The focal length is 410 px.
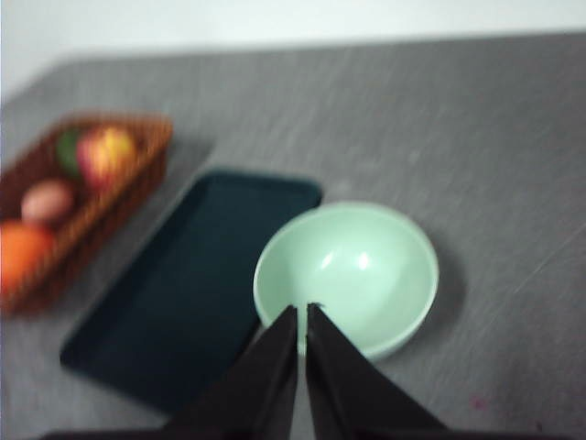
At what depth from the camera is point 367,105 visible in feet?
1.82

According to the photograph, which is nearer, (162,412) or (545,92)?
(162,412)

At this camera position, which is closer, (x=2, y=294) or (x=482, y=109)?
(x=2, y=294)

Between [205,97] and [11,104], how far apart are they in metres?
0.48

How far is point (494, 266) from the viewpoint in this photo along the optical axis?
13.84 inches

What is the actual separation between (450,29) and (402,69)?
0.325ft

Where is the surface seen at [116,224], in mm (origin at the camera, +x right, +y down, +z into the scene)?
(-205, 6, 463)

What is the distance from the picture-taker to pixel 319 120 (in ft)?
1.82

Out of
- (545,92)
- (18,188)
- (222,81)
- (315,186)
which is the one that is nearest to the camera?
(315,186)

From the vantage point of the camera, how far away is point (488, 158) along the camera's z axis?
43.8cm

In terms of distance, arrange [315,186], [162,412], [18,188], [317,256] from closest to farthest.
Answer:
1. [162,412]
2. [317,256]
3. [315,186]
4. [18,188]

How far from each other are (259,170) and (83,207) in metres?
0.23

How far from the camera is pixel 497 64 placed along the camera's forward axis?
0.55 metres

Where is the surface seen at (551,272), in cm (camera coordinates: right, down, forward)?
(20.2, 4.3, 33.6)

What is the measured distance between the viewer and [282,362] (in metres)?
0.09

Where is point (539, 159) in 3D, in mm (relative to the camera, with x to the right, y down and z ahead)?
(241, -59, 420)

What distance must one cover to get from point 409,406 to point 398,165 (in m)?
0.41

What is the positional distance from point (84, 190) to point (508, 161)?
1.667 feet

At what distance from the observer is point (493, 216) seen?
0.39 meters

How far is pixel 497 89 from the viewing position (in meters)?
0.51

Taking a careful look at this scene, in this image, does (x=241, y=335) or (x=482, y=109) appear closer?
(x=241, y=335)

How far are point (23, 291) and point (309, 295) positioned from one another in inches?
10.08

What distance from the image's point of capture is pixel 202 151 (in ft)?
1.86
